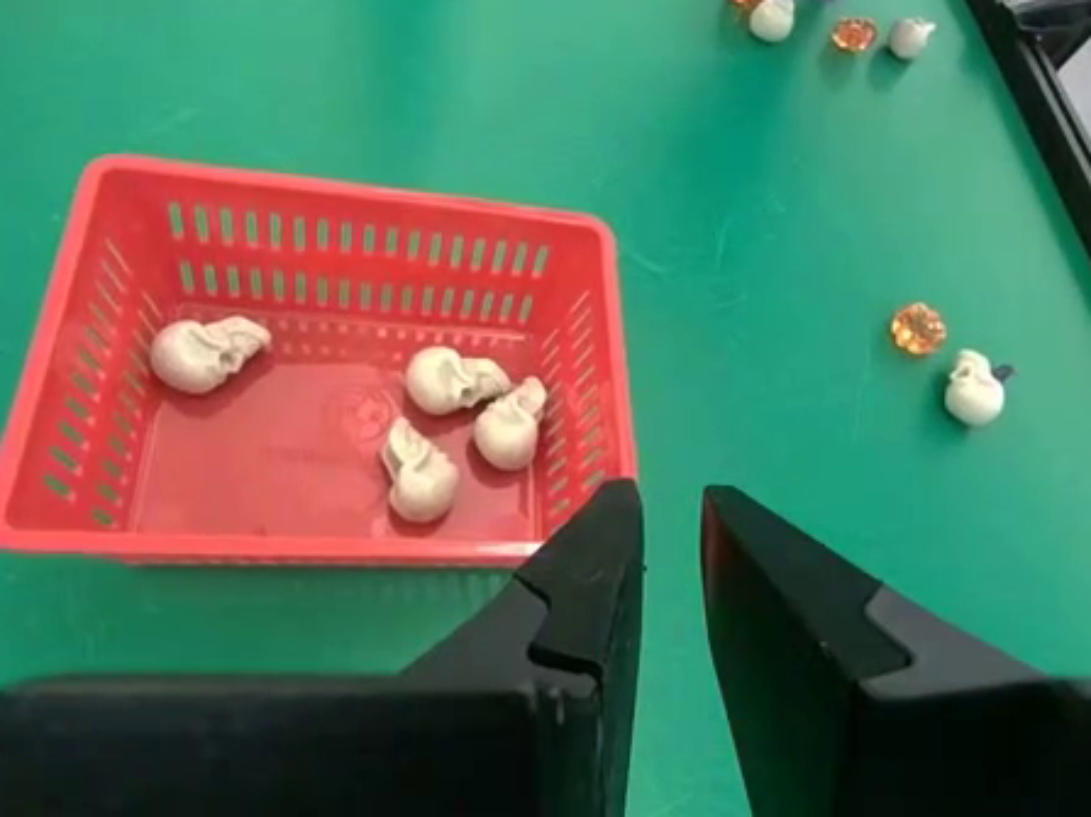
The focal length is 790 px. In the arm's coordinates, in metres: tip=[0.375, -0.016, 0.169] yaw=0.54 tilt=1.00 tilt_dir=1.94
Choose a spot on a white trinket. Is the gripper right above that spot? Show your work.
White trinket: pixel (203, 352)
Spot straight below the gripper: (500, 736)
Gap right in the picture ≈ -0.103 m
Gap up in the picture ≈ 0.097 m
Picture right, in the arm's axes = (cos(yaw), sin(yaw)) = (cos(0.54), sin(0.54)) = (0.858, 0.514)
Picture up, in the arm's axes = (-sin(yaw), cos(yaw)) = (-0.514, 0.858)
Move = gap right · picture right + gap up · picture up = -0.103 · (0.858, 0.514) + 0.097 · (-0.514, 0.858) = (-0.138, 0.030) m
Goal = tip + move = (0.375, -0.016) + (-0.138, 0.030) = (0.237, 0.014) m
Distance to move = √((-0.138)² + 0.030²) = 0.141 m
Lined up (within 0.02 m)? 0.141 ≥ 0.02, so no
